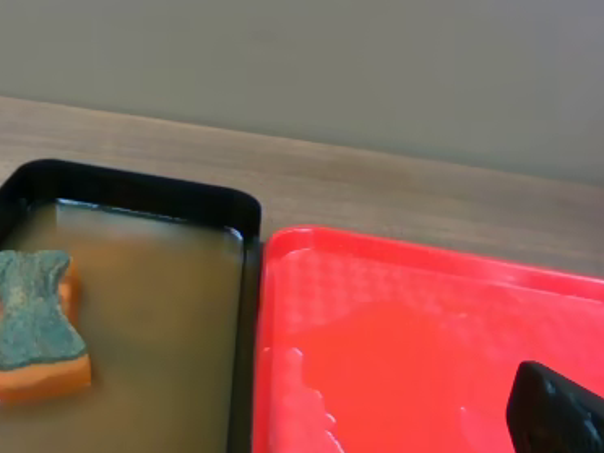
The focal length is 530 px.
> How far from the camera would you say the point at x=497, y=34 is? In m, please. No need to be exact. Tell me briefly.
In this image, the depth of the point at x=497, y=34 is roughly 0.60 m.
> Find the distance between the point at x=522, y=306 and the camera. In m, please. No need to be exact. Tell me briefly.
The range from the camera to the point at x=522, y=306 is 0.44 m.
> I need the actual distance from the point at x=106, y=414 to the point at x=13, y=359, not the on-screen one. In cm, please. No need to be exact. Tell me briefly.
A string stretched from the point at x=106, y=414 to the point at x=13, y=359 would measure 5 cm.
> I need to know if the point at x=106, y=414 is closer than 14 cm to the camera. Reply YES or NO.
NO
